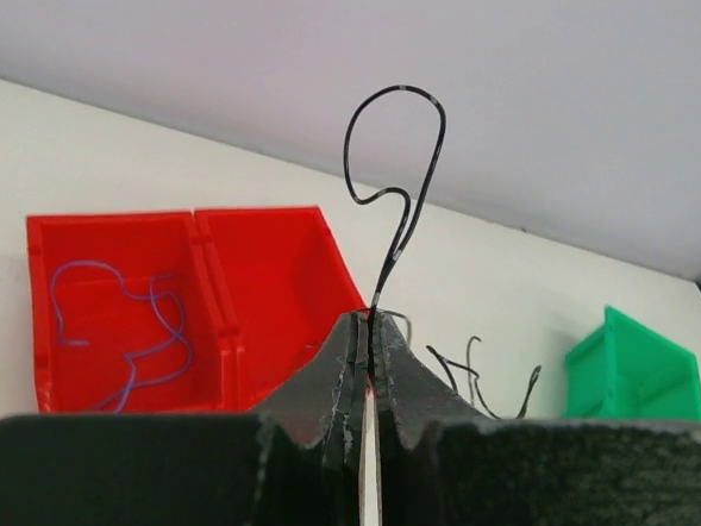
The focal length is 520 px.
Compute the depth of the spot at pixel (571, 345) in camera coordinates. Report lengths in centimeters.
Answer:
62.2 cm.
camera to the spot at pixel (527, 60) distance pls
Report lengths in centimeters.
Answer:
57.3 cm.
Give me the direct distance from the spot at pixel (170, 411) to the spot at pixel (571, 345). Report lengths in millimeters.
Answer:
468 mm.
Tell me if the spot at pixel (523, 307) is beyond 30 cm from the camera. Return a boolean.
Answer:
True
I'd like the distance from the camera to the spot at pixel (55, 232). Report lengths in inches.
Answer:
15.5 in.
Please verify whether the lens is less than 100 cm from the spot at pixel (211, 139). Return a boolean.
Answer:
True
